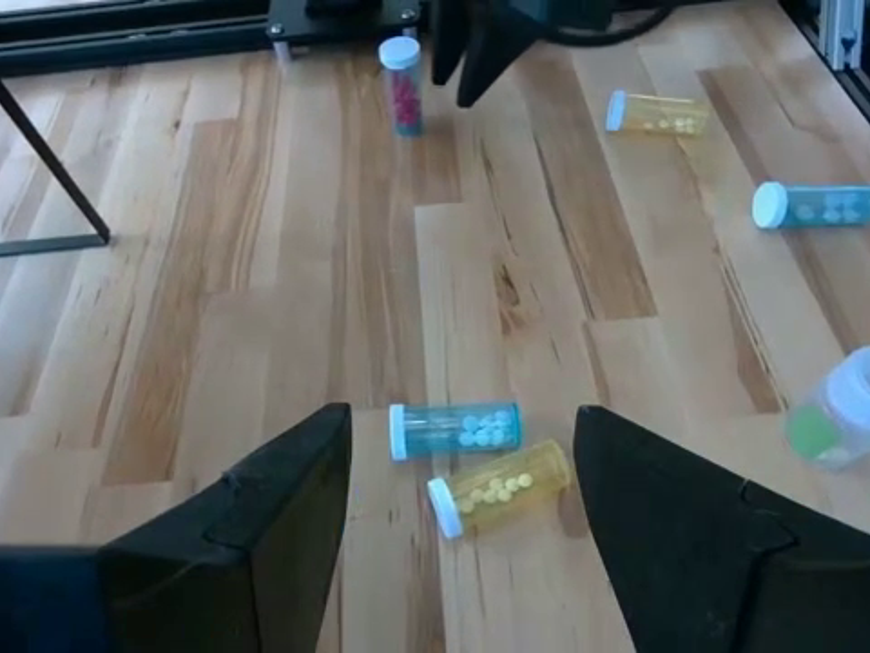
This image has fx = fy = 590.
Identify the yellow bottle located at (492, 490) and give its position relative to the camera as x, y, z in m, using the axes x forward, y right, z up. 0.273, 0.033, -0.074
